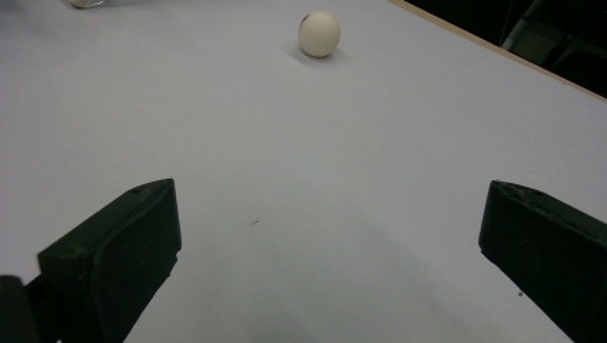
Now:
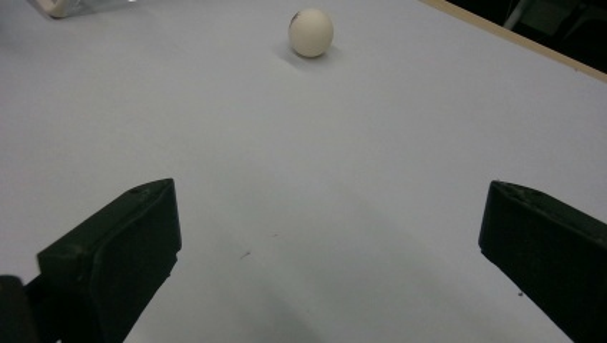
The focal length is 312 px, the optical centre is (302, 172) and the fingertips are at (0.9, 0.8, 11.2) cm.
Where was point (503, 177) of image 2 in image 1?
[503, 178]
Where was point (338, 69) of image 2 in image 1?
[344, 70]
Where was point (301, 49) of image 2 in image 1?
[309, 49]
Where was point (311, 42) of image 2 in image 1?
[319, 43]
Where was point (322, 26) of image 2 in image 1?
[331, 28]
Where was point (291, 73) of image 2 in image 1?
[299, 72]
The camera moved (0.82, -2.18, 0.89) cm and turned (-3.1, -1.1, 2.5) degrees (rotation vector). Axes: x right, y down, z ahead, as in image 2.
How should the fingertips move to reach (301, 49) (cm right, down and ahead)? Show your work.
In image 1: (309, 49)
Lens distortion: small
Without the rotation = (309, 49) rotated by (3.1, 1.1, -2.5) degrees = (309, 29)
Shift in y = 29 − 49 = -20 px
Pixels from centre = 29 − 172 = -143 px
Depth = (focal length × move down − pixels from centre × move ahead) ÷ shift = (312 × (-2.18) − (-143) × 0.89) ÷ (-20) = (-680.16 − (-127.27)) ÷ (-20) = -552.89 ÷ (-20) = 27.6 cm
Right of the camera = (x − centre x) × depth ÷ focal length = (301 − 302) × 27.6 ÷ 312 = -0.1 cm
Down from the camera = (y − centre y) × depth ÷ focal length = (49 − 172) × 27.6 ÷ 312 = -10.9 cm
Offset = (right, down, depth) − fingertips = (-0.1, -10.9, 27.6) − (0.9, 0.8, 11.2) = (-1.0, -11.7, 16.4) cm
Between the fingers? no
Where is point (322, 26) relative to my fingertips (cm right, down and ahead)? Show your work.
In image 1: (331, 28)
Lens distortion: small
Without the rotation = (331, 28) rotated by (3.1, 1.1, -2.5) degrees = (331, 5)
Shift in y = 5 − 26 = -21 px
Pixels from centre = 5 − 172 = -167 px
Depth = (focal length × move down − pixels from centre × move ahead) ÷ shift = (312 × (-2.18) − (-167) × 0.89) ÷ (-21) = (-680.16 − (-148.63)) ÷ (-21) = -531.53 ÷ (-21) = 25.3 cm
Right of the camera = (x − centre x) × depth ÷ focal length = (322 − 302) × 25.3 ÷ 312 = 1.6 cm
Down from the camera = (y − centre y) × depth ÷ focal length = (26 − 172) × 25.3 ÷ 312 = -11.8 cm
Offset = (right, down, depth) − fingertips = (1.6, -11.8, 25.3) − (0.9, 0.8, 11.2) = (0.7, -12.6, 14.1) cm
Between the fingers? no
